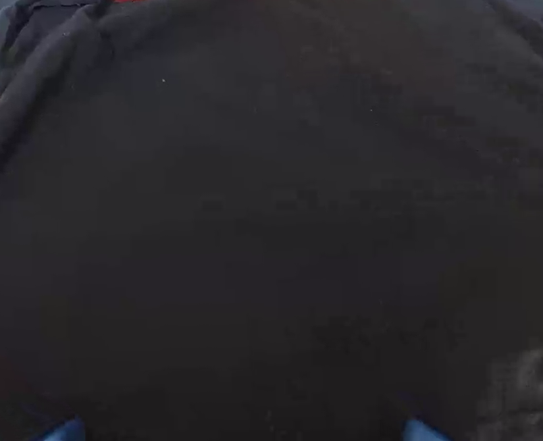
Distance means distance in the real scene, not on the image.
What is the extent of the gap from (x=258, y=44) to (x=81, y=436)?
0.226 m

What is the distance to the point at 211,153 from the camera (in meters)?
0.205

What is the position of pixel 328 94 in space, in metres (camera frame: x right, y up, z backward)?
(0.028, 0.064, -0.239)

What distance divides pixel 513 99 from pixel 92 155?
22.4 cm

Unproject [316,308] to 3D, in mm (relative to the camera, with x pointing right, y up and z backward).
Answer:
(15, -28, -158)

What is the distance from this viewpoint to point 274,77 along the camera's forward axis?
0.247 m

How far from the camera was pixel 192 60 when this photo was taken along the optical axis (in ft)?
0.836

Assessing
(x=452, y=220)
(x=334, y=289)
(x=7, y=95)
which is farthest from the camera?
(x=7, y=95)

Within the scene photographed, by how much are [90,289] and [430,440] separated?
11.8 centimetres

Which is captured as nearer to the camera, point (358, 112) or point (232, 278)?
point (232, 278)

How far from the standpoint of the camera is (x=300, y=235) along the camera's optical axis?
0.178m

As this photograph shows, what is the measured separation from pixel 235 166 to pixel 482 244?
0.103 m

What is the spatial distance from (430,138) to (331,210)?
2.82 inches

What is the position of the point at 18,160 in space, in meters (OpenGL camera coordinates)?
(-0.113, 0.031, -0.200)

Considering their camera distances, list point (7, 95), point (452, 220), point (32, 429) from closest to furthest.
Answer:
point (32, 429) → point (452, 220) → point (7, 95)

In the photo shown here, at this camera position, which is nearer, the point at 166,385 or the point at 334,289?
the point at 166,385

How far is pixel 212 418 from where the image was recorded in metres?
0.133

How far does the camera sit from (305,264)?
0.169m

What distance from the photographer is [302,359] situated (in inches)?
5.76

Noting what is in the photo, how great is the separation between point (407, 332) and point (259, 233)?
6.2cm

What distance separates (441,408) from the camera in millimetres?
139

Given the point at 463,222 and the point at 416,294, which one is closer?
the point at 416,294

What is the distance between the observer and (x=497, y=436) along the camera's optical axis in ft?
0.442
